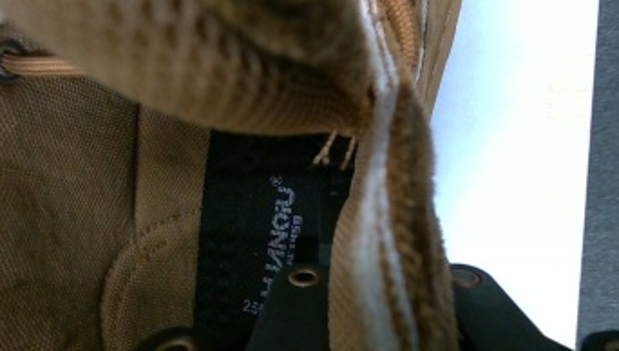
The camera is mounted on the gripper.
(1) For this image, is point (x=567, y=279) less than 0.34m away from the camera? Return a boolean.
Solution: True
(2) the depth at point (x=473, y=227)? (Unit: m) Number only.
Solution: 0.246
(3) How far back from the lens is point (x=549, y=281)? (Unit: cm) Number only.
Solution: 24.1
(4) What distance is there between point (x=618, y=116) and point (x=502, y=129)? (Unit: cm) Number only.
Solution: 79.3
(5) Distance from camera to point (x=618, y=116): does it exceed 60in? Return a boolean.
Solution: False
